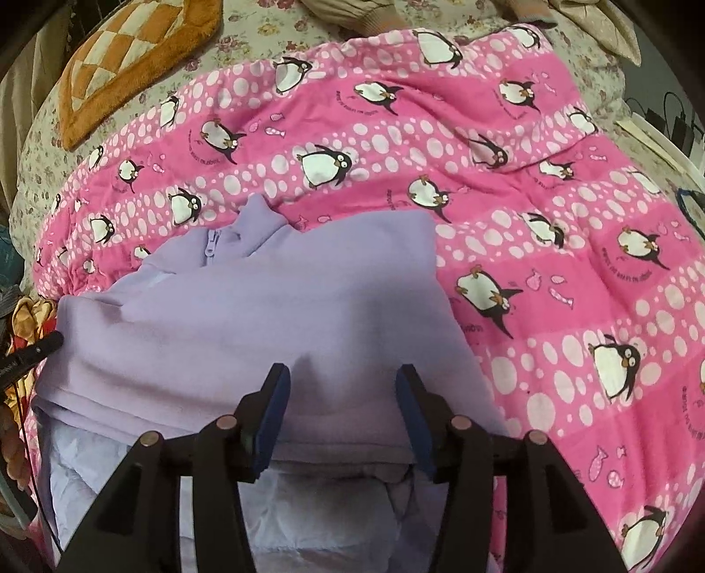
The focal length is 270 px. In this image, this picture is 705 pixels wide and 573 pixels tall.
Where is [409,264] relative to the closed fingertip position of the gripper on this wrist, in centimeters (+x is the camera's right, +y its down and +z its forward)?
(4.1, -5.9, 3.1)

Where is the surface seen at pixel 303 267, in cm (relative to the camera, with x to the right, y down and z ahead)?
(-2.4, -2.2, 17.3)

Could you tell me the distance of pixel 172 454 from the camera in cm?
6.3

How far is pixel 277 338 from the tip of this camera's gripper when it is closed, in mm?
42

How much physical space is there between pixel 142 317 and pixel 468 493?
23.8 cm

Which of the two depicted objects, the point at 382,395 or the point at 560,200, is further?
the point at 560,200

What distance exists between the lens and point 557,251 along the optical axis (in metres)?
0.179

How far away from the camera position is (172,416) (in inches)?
4.69

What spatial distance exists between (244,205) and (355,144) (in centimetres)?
13.7

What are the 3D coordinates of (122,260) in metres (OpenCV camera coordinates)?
(-0.335, -0.063, 0.311)

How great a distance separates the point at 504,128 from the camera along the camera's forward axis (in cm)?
20.1

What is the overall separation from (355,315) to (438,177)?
0.645 ft

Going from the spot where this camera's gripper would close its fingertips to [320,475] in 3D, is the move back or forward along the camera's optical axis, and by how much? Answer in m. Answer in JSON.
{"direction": "back", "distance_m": 0.029}

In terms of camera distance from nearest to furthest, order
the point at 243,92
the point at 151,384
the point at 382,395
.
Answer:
the point at 382,395
the point at 151,384
the point at 243,92

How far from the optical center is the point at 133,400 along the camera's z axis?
12.6cm

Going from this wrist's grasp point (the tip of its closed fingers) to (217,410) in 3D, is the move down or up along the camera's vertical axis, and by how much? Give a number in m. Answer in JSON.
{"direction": "down", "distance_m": 0.020}

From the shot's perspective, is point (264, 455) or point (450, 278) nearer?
point (264, 455)

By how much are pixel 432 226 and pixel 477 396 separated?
127 millimetres

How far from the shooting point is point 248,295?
16.9 centimetres

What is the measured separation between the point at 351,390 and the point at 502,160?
0.278 metres

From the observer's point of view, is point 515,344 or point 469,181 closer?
point 515,344

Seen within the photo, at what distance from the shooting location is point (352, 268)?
0.534 feet

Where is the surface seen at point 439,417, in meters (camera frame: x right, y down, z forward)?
(0.033, 0.038, 0.078)

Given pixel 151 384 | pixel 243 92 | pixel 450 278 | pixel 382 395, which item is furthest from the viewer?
pixel 243 92

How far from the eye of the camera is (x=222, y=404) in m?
0.123

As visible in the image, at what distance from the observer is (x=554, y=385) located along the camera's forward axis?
119 mm

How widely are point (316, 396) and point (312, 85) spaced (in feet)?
0.997
